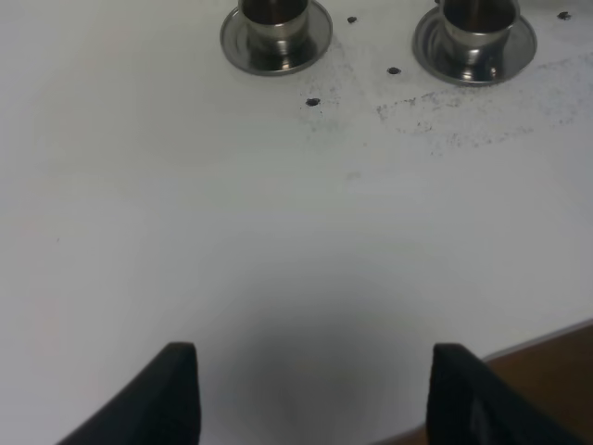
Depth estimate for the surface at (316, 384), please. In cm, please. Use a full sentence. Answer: The distance from the camera to the surface at (316, 384) is 34.2 cm.
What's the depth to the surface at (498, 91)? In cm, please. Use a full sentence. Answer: The surface at (498, 91) is at a depth of 44.7 cm.
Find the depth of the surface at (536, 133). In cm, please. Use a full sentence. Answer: In this image, the depth of the surface at (536, 133) is roughly 42.4 cm.
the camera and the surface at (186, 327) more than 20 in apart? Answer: No.
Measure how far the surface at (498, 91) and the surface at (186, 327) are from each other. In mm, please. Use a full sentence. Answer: The straight-line distance between the surface at (498, 91) and the surface at (186, 327) is 299 mm.
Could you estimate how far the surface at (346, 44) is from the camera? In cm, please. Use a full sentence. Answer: The depth of the surface at (346, 44) is 48.5 cm.
